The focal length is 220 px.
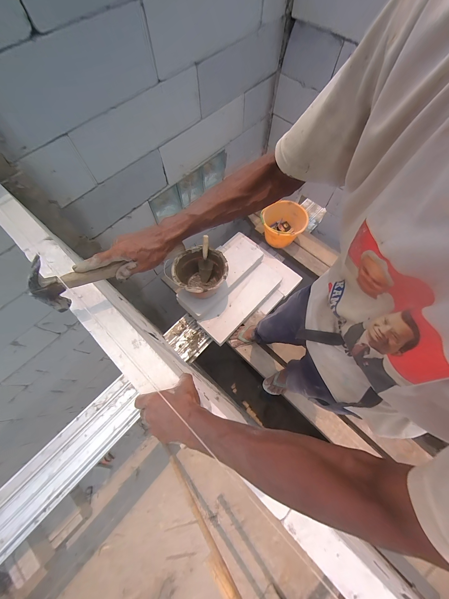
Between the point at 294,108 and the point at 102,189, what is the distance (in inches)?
54.41

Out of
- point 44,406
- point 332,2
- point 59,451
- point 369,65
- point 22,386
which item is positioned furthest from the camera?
point 44,406

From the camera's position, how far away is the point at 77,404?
6.137ft

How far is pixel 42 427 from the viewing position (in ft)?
5.523

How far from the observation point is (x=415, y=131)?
0.177 meters

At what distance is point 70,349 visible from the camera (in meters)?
1.412

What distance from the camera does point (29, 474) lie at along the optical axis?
3.559 feet

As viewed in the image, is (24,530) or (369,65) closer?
(369,65)

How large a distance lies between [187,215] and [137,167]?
789 mm

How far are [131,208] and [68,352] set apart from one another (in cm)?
99.8

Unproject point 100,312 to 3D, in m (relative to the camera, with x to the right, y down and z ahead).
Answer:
(-0.278, 0.030, 0.492)

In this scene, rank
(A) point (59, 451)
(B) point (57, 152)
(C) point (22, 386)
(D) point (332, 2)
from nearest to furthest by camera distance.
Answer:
(B) point (57, 152)
(D) point (332, 2)
(A) point (59, 451)
(C) point (22, 386)

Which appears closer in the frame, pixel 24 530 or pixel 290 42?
pixel 24 530

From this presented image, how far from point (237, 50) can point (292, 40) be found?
1.362 ft

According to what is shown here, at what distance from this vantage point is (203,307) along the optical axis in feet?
4.189

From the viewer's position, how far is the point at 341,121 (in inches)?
9.74

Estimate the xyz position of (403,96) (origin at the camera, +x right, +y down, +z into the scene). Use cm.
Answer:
(14.5, -16.4, 17.7)

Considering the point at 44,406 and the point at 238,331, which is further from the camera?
the point at 44,406

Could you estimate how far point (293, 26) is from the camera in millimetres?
1074

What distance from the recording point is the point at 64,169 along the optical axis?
0.777m

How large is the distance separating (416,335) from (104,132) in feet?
3.621

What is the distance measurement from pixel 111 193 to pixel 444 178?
3.715 feet

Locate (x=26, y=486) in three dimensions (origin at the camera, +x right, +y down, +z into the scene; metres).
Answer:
(-0.960, 0.906, 1.065)
